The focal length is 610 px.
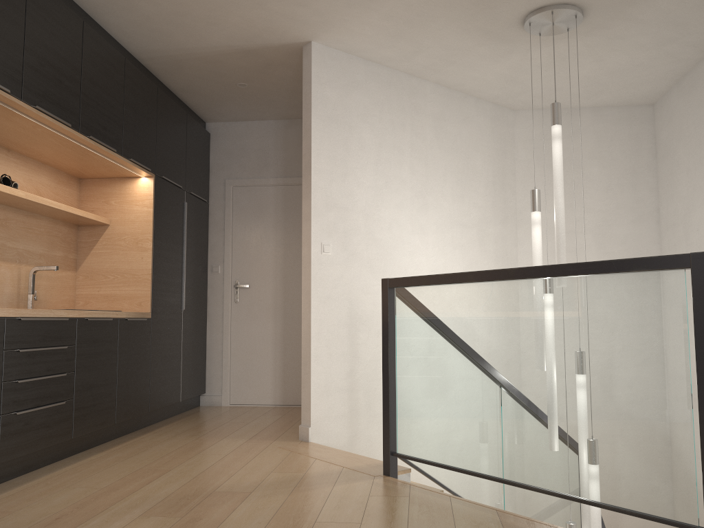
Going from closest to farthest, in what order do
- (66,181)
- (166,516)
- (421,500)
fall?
1. (166,516)
2. (421,500)
3. (66,181)

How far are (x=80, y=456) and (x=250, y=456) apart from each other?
100 centimetres

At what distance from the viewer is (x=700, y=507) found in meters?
4.65

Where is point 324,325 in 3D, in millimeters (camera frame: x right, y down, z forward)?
(-186, 412, 4080)

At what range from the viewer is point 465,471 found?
8.88ft

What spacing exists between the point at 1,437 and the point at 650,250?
16.5ft

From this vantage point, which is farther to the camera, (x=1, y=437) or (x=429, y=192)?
(x=429, y=192)

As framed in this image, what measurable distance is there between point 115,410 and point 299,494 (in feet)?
5.89

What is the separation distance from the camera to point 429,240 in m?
4.77

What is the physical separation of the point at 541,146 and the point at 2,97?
4.29 meters

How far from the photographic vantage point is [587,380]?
2.29 metres

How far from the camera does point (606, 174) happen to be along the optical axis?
5454 mm

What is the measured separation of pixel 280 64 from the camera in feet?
15.0

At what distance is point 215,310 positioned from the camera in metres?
5.74

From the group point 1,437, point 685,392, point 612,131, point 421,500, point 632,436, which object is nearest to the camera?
point 685,392

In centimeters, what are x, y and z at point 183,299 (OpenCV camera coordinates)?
(-142, 30, 515)

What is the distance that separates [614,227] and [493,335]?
3.32 m

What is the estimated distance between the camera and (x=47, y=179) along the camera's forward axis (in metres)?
4.28

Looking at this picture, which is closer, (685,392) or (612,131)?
(685,392)

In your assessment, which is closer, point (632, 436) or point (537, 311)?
point (632, 436)

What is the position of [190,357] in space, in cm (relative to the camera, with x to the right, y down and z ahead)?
(-140, 81, 531)

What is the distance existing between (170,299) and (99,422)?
4.30ft

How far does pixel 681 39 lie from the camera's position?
4.19 meters
